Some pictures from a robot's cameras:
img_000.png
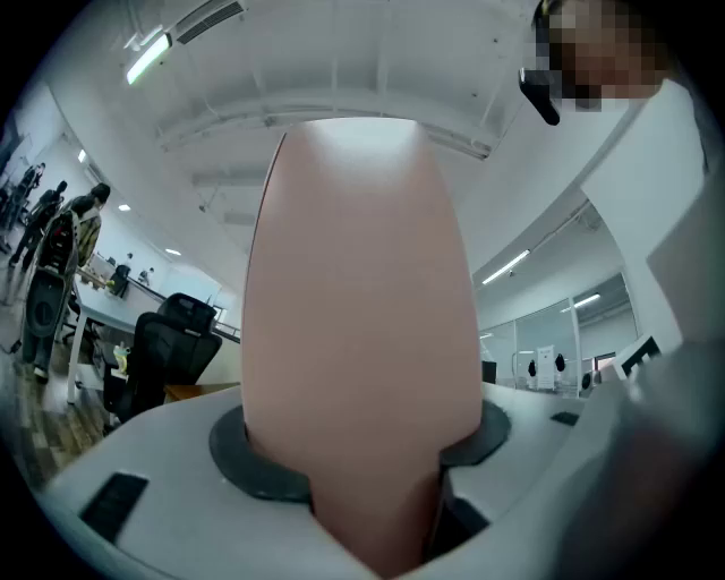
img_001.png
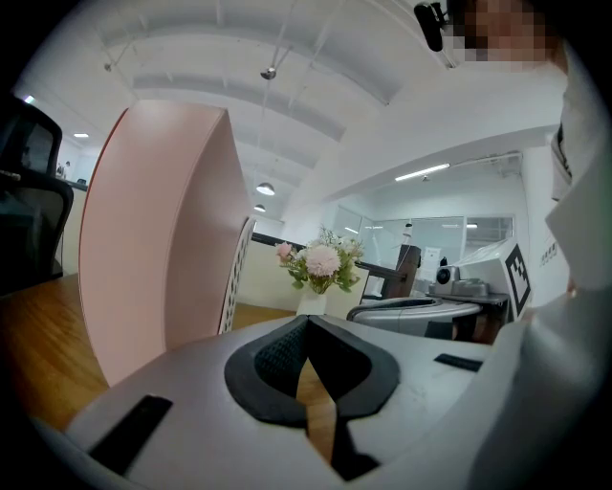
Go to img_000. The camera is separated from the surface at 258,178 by 2.5 meters.
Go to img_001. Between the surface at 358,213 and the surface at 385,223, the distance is 0.8 meters.
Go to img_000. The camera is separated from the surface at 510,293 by 2.8 meters.
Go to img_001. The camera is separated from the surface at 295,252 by 0.4 meters.
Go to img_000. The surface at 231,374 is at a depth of 0.9 meters.
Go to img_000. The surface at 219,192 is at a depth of 2.7 meters.
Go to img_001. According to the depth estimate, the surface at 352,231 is 3.9 meters from the camera.
